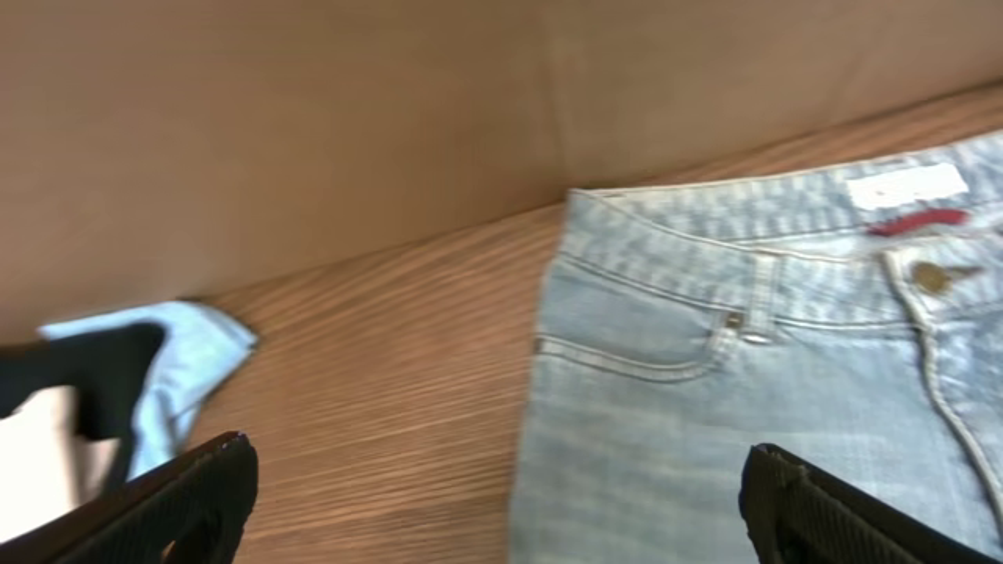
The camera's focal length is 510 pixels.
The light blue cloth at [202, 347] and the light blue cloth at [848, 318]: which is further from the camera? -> The light blue cloth at [202, 347]
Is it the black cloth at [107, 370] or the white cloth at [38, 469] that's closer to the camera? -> The white cloth
